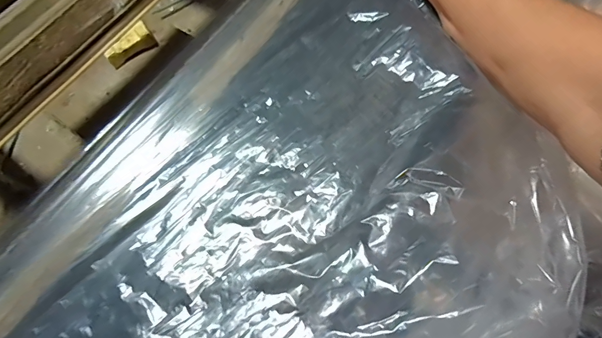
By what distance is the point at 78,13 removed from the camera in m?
0.27

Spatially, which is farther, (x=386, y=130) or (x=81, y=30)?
(x=386, y=130)

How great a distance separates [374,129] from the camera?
338mm

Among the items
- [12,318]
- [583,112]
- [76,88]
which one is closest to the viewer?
[583,112]

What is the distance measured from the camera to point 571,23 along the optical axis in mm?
271

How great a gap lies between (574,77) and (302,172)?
0.740ft

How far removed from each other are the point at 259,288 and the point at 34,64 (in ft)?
0.76

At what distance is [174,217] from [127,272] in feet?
0.19

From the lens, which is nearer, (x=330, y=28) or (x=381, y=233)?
(x=381, y=233)

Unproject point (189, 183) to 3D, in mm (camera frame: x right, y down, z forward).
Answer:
(-101, 13, 333)

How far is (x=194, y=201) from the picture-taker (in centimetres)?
32.7

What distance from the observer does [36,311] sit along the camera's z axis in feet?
1.00

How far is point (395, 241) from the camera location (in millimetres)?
285

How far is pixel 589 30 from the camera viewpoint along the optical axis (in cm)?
26.3

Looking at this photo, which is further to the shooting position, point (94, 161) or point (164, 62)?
point (164, 62)

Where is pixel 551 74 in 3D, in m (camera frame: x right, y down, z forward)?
(0.198, -0.075, 0.283)

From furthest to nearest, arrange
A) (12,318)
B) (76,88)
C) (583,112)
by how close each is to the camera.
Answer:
1. (76,88)
2. (12,318)
3. (583,112)

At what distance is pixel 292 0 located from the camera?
1.340ft

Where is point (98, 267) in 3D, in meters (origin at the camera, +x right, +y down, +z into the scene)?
(-0.167, 0.082, 0.308)

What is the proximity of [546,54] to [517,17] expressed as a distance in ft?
0.13

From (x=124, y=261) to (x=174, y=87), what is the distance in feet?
0.54

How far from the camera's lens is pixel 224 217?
32.0cm

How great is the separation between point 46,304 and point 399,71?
0.37 meters
